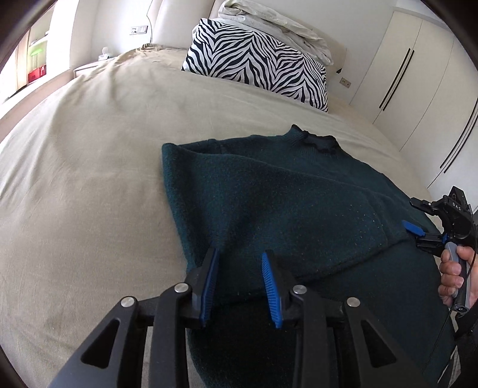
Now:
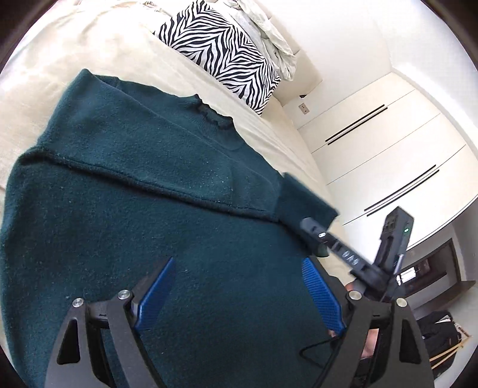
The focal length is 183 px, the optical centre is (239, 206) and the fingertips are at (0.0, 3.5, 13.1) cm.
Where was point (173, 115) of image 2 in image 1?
[295, 162]
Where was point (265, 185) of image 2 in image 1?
[390, 204]
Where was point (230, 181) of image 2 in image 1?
[377, 217]
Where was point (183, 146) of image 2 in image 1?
[329, 199]
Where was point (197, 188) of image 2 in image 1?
[361, 241]
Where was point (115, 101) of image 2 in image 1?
[242, 174]
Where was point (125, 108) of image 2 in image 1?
[259, 179]
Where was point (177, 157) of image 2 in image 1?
[333, 216]
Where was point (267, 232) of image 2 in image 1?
[412, 249]
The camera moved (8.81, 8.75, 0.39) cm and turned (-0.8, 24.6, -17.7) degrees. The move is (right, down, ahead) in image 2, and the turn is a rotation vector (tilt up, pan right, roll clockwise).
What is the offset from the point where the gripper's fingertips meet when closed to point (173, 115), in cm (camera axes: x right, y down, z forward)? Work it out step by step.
Same point in image 1: (295, 162)
Lens distortion: too large to triangulate
Estimated depth ≈ 24.3 cm
Right of the camera ≈ -10.1 cm
Down from the camera ≈ -13.9 cm
Offset = (right, down, depth) - fingertips = (-10.1, -13.9, 24.3) - (0.0, 3.5, 13.1) = (-10.1, -17.4, 11.2) cm
Would closing now pinch that exact spot? no
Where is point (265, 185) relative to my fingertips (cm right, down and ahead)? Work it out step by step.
Same point in image 1: (390, 204)
Lens distortion: too large to triangulate
Estimated depth ≈ 34.8 cm
Right of the camera = (x - centre x) × depth / focal length = (265 - 239) × 34.8 / 183 = 4.9 cm
Down from the camera = (y - centre y) × depth / focal length = (185 - 206) × 34.8 / 183 = -4.0 cm
Offset = (right, down, depth) - fingertips = (4.9, -4.0, 34.8) - (0.0, 3.5, 13.1) = (4.9, -7.5, 21.7) cm
Would closing now pinch that exact spot? no
